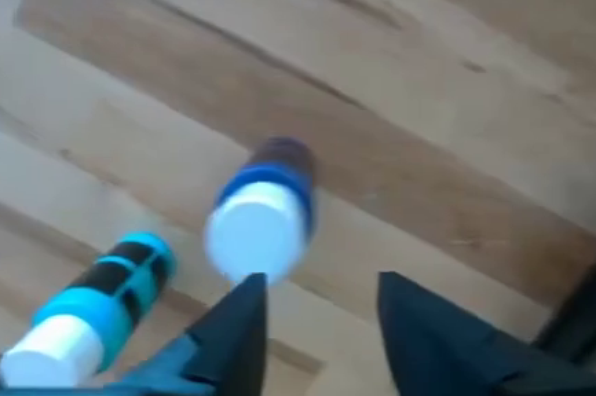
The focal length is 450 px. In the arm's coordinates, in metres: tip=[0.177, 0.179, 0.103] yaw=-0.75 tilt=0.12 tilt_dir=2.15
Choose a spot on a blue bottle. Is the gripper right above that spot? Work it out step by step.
Blue bottle: pixel (259, 219)
Where the gripper would land: (338, 173)
Error right in the picture ≈ -0.021 m
Error up in the picture ≈ 0.011 m, after correcting for the viewing angle (in raw pixels, the point is below the landing spot)
Picture right, in the arm's axes = (cos(yaw), sin(yaw)) = (cos(-0.75), sin(-0.75)) = (0.732, -0.682)
Picture up, in the arm's axes = (-sin(yaw), cos(yaw)) = (0.682, 0.732)
Move = error right × picture right + error up × picture up = -0.021 × (0.732, -0.682) + 0.011 × (0.682, 0.732) = (-0.008, 0.022) m
Target = tip + move = (0.177, 0.179) + (-0.008, 0.022) = (0.169, 0.201) m
Distance to move = √((-0.008)² + 0.022²) = 0.023 m
Lined up (within 0.02 m)? 0.023 ≥ 0.02, so no
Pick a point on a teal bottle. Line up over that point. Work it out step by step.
Teal bottle: pixel (88, 310)
Where the gripper would land: (338, 173)
Error right in the picture ≈ -0.089 m
Error up in the picture ≈ -0.035 m
Picture right, in the arm's axes = (cos(yaw), sin(yaw)) = (cos(-0.75), sin(-0.75)) = (0.732, -0.682)
Picture up, in the arm's axes = (-sin(yaw), cos(yaw)) = (0.682, 0.732)
Move = error right × picture right + error up × picture up = -0.089 × (0.732, -0.682) + (-0.035) × (0.682, 0.732) = (-0.089, 0.035) m
Target = tip + move = (0.177, 0.179) + (-0.089, 0.035) = (0.088, 0.214) m
Distance to move = √((-0.089)² + 0.035²) = 0.096 m
Lined up before moving (within 0.02 m)? 0.096 ≥ 0.02, so no
